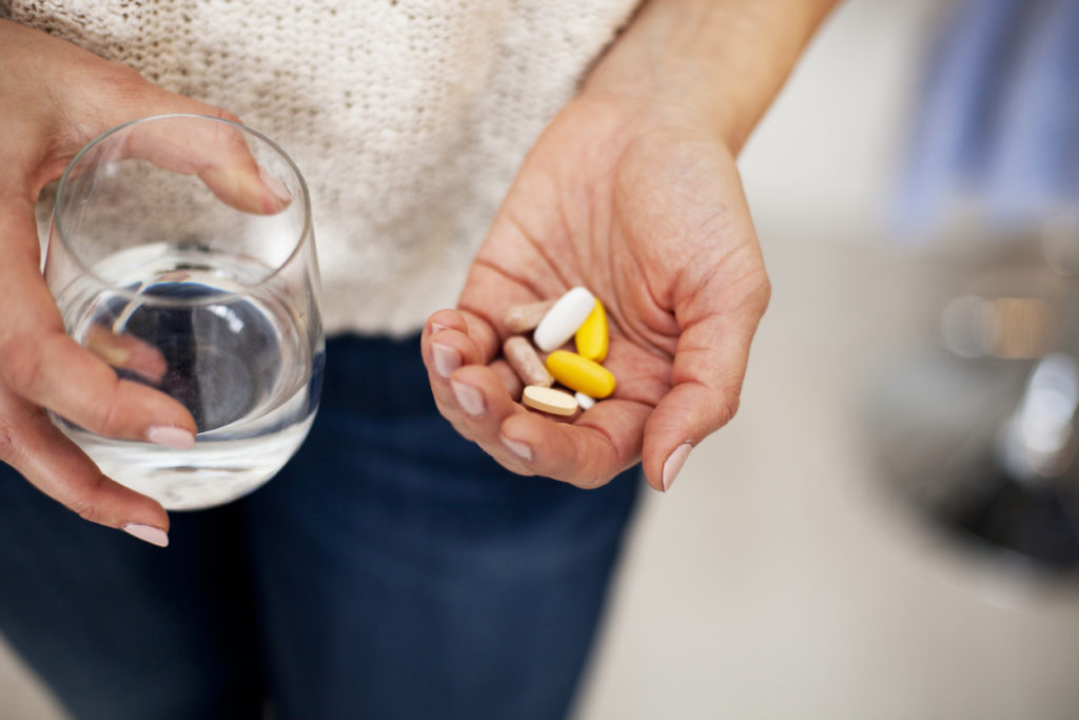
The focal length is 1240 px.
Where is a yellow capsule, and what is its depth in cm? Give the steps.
Location: (581, 373)
Opposite edges: (547, 357), (613, 390)
Size in the image = sqrt((613 - 547)**2 + (390 - 357)**2) = 74 px
Actual size ~ 2.3 cm
Distance = focal length * actual size / size in the image = 1240 * 2.3 / 74 = 38.5 cm
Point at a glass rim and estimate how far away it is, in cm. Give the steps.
Location: (170, 300)
Opposite edges: (53, 214), (310, 216)
Size in the image = sqrt((310 - 53)**2 + (216 - 214)**2) = 257 px
Actual size ~ 6.8 cm
Distance = focal length * actual size / size in the image = 1240 * 6.8 / 257 = 32.8 cm
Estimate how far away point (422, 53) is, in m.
0.40
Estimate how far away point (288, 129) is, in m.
0.41
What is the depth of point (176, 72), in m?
0.39
